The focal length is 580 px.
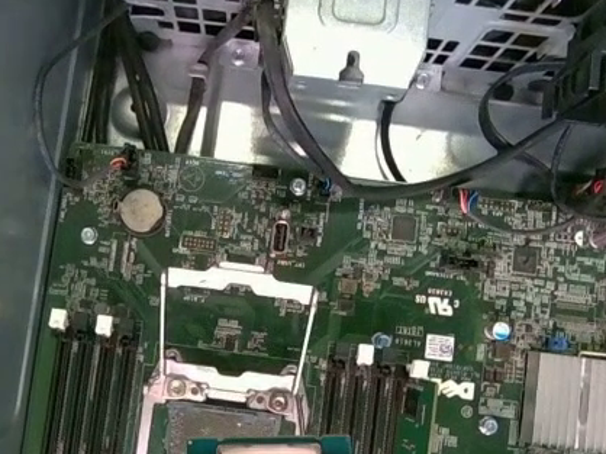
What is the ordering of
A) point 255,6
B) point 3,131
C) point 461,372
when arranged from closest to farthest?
point 3,131 → point 255,6 → point 461,372

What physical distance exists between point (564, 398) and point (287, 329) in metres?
0.126

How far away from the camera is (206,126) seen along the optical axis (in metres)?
0.293

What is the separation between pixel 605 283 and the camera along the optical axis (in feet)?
0.932

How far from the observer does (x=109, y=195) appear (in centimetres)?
26.7

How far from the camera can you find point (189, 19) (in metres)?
0.277

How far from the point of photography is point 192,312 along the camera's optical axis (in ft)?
0.858

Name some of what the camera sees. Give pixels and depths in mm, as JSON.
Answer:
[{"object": "finned heatsink", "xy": [580, 402], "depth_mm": 262}, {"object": "cpu cover", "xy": [237, 308], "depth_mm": 264}]

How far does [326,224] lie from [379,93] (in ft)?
0.269

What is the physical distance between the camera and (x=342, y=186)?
0.834 feet

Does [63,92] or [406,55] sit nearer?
[406,55]

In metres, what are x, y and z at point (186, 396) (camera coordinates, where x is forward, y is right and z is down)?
(0.250, -0.052, 0.076)

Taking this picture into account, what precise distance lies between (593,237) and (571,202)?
2.1cm

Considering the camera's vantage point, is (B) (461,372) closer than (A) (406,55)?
No

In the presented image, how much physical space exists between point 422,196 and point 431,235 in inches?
0.75

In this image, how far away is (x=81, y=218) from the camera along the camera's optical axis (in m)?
0.264

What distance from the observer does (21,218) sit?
0.739 feet

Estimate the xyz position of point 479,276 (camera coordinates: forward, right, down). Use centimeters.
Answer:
(27.8, 8.2, 2.4)
